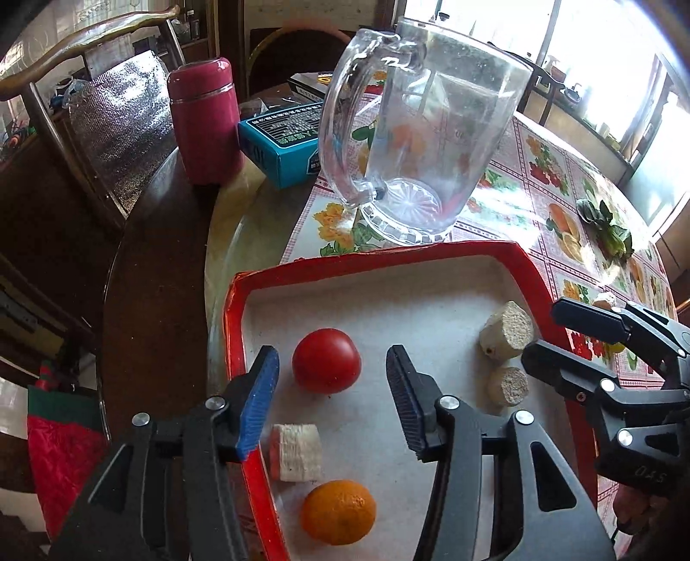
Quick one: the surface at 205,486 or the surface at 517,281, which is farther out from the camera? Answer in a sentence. I think the surface at 517,281.
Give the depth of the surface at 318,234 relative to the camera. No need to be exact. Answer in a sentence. It's about 19 centimeters away.
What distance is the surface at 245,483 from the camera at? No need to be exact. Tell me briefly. 8 centimeters or so.
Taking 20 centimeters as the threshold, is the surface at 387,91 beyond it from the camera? no
